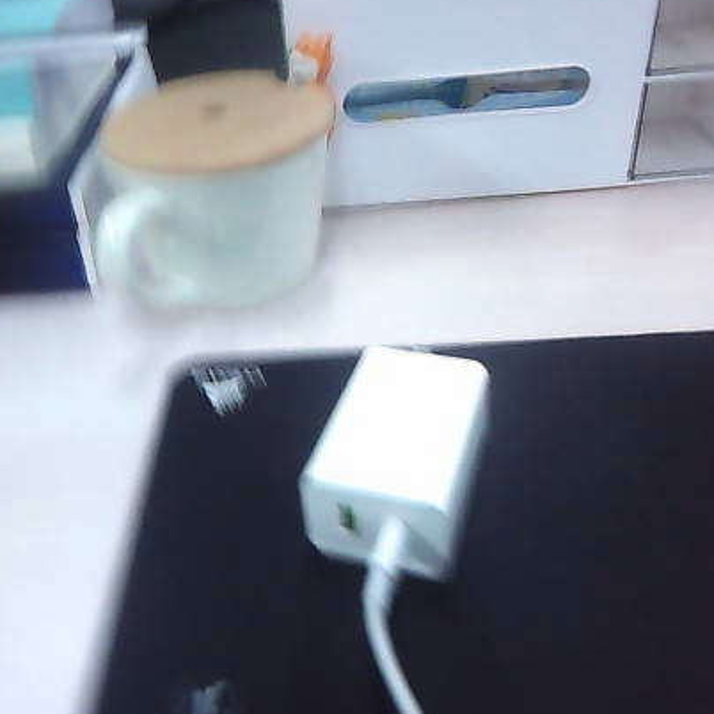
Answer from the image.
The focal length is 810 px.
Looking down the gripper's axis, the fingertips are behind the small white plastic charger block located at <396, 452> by 13 cm.
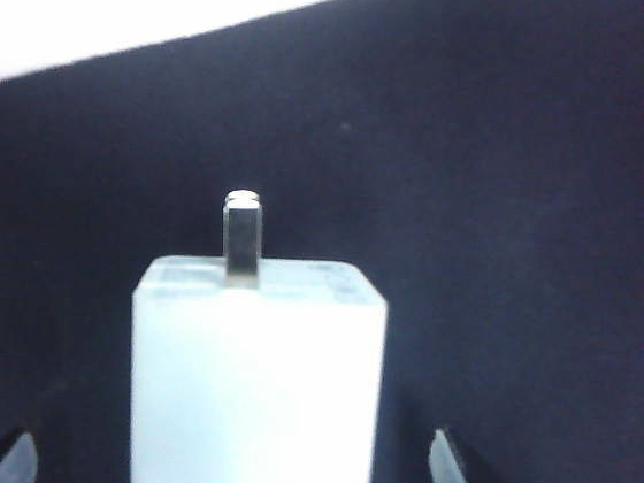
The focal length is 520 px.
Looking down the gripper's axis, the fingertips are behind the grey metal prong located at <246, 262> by 2 cm.
